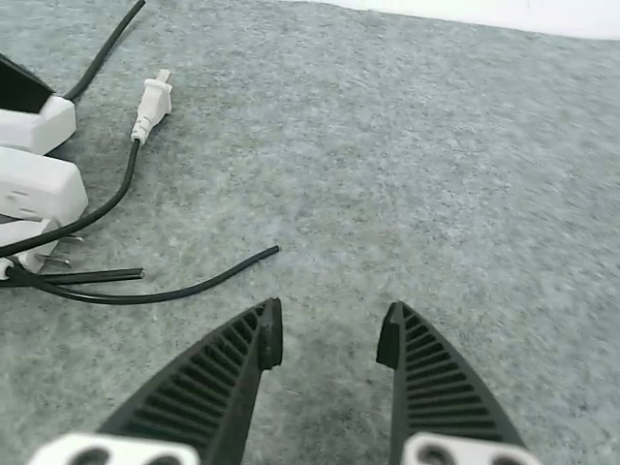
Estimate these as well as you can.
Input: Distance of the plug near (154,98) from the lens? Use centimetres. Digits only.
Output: 26.1
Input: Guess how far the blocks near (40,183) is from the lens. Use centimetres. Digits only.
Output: 19.7
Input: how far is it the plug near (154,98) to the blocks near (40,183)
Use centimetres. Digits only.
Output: 9.1
